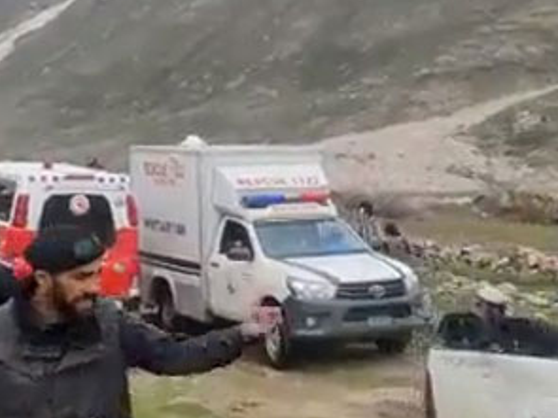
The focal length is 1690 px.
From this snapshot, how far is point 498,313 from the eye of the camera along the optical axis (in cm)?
1028

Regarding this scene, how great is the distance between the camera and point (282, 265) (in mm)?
17466

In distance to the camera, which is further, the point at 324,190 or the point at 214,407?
the point at 324,190

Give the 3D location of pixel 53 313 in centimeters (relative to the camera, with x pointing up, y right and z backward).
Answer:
(-31, -68, -511)

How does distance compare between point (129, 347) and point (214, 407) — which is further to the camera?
point (214, 407)

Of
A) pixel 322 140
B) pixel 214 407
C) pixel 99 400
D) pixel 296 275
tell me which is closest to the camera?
pixel 99 400

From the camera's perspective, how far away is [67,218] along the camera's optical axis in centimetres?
1904

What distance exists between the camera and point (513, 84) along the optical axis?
75.0 metres

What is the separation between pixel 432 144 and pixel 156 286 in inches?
1578

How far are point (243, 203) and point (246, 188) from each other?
21 centimetres

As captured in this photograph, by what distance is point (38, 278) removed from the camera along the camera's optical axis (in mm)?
5121

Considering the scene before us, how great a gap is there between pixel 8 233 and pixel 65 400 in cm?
1400

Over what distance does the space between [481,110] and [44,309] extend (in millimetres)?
65334

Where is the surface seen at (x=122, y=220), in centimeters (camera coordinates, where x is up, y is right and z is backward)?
(-13, -178, -1932)

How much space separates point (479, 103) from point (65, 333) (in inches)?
2711

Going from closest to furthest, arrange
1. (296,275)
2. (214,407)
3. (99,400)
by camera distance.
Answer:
1. (99,400)
2. (214,407)
3. (296,275)

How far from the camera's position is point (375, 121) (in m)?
71.7

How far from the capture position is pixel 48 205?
19219 millimetres

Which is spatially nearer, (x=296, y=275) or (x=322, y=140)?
(x=296, y=275)

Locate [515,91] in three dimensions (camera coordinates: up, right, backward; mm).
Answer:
(5154, 10389, -74339)

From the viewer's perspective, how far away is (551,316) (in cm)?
1903

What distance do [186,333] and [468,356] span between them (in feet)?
31.8

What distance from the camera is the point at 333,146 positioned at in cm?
6065
